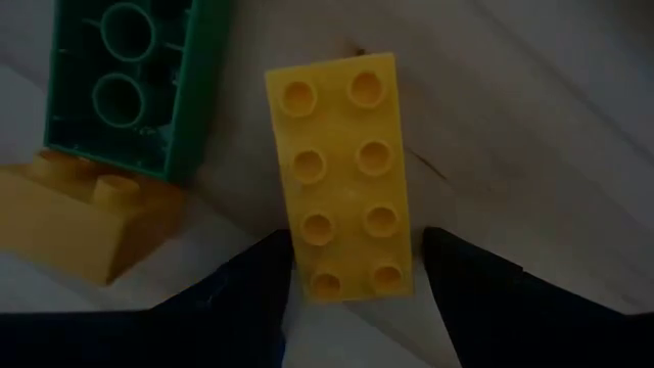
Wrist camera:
### Determine whether the spot at pixel (351, 79) is located at a distance greater than 60 millimetres from the camera. Answer yes or no.
Yes.

### Depth of the spot at pixel (412, 343) from the viewer, in mm? Use a full sentence.
From where the picture was taken, the spot at pixel (412, 343) is about 113 millimetres away.

### How far back is the spot at pixel (423, 318) relative to the spot at pixel (377, 171), as seen by the camera, in mm? Use a full sentence.
The difference in camera distance, the spot at pixel (423, 318) minus the spot at pixel (377, 171), is 29 millimetres.

### What's the straight distance from the spot at pixel (502, 44) over to the spot at pixel (348, 232), in mm? Use a full sentence.
Measured in 3D, the distance from the spot at pixel (502, 44) to the spot at pixel (348, 232) is 66 millimetres.

### Tell me the distance from the camera to the spot at pixel (231, 141). Answer in mm. Use a full sentence.
From the lens, the spot at pixel (231, 141) is about 99 millimetres away.

### Measure the straight-line distance from the spot at pixel (377, 171) to the spot at pixel (351, 79). Answer in mm. Use a full sentence.
The direct distance between the spot at pixel (377, 171) and the spot at pixel (351, 79) works out to 23 millimetres.

